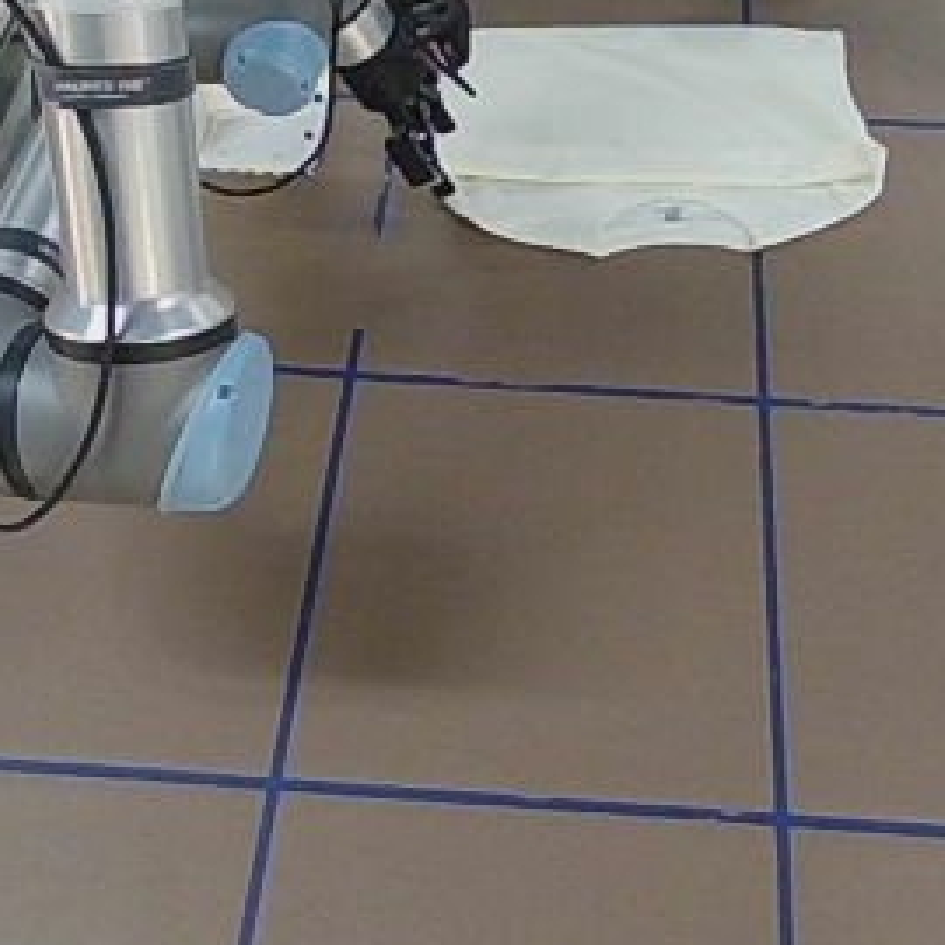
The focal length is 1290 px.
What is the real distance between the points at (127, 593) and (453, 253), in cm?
47.8
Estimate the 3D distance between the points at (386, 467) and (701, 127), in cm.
55.4
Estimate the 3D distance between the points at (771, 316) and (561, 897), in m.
0.61
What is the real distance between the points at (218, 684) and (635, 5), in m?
0.97
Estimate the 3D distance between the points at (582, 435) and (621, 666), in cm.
23.5
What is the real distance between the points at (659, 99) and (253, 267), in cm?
49.7
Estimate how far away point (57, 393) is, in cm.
78.9
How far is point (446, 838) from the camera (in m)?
1.00
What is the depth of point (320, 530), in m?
1.15
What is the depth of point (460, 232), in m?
1.36
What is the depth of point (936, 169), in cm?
141.7
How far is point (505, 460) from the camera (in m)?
1.19
